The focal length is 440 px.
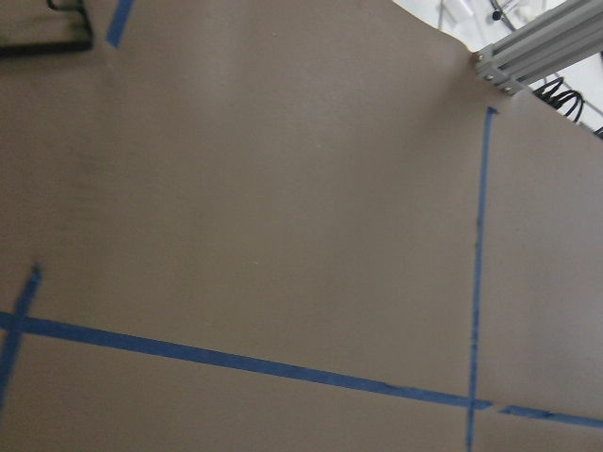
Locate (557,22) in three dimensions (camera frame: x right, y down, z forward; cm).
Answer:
(26.3, -21.3, 44.8)

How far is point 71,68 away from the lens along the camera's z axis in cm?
31.2

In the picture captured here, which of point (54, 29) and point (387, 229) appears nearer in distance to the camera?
point (54, 29)

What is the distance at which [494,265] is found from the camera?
0.492 metres

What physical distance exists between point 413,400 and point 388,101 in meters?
0.297

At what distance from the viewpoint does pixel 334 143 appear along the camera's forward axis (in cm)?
41.3

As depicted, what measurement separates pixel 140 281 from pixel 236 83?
182 mm

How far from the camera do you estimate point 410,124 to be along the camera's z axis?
46.5 centimetres

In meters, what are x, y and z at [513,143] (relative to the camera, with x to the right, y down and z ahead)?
(0.264, -0.106, 0.546)

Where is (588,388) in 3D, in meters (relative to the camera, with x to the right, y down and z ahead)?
(0.353, 0.197, 0.537)

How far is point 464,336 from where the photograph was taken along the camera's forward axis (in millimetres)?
453

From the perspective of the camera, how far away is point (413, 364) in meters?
0.416

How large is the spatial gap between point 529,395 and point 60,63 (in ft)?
1.799

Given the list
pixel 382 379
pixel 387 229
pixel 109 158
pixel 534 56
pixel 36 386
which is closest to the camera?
pixel 36 386

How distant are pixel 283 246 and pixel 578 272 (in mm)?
426

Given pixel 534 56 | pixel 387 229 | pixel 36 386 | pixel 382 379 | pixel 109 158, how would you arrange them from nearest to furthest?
pixel 36 386 < pixel 109 158 < pixel 382 379 < pixel 387 229 < pixel 534 56

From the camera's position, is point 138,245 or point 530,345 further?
point 530,345

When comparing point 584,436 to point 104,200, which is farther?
point 584,436

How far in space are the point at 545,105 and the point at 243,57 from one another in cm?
43.7

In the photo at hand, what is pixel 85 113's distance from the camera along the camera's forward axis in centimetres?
31.2

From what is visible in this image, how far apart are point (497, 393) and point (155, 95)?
44.1 centimetres

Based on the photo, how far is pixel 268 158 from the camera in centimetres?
37.7

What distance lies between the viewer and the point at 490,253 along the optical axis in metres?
0.492
